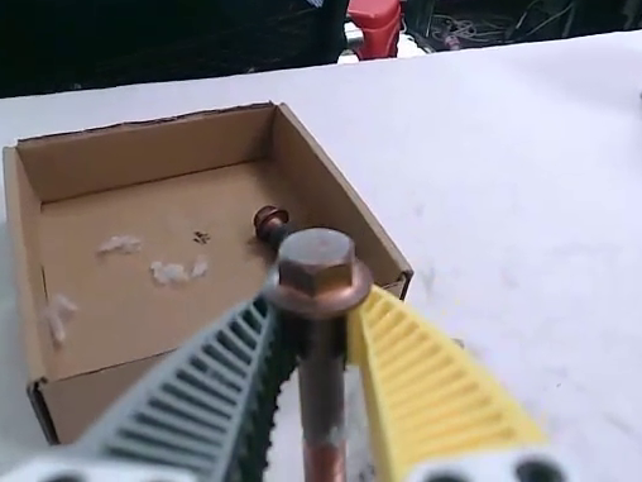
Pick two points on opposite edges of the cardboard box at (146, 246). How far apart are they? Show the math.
Real span: about 16.5 cm
Edges: (19, 302), (333, 166)
Apparent span = sqrt((333 - 19)^2 + (302 - 166)^2) = 342 px
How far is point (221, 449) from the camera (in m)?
0.079
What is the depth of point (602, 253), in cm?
34.8
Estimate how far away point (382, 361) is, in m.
0.099
